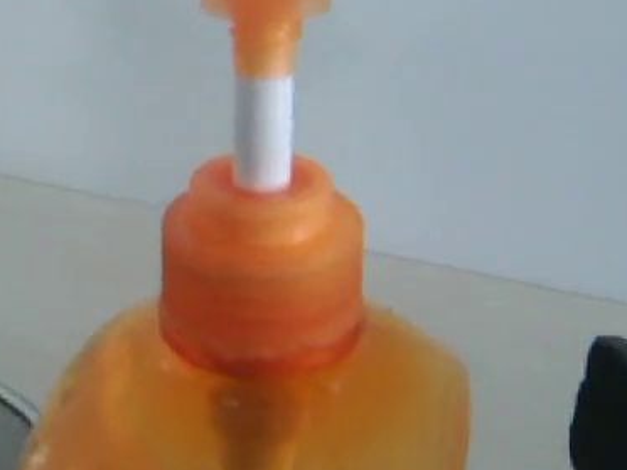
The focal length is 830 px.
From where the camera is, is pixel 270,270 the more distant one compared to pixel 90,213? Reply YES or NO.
NO
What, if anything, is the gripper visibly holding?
Nothing visible
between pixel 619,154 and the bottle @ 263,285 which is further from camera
pixel 619,154
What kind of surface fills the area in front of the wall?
A plain, light beige surface
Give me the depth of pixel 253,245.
13 cm
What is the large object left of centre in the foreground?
It is a translucent orange pump bottle.
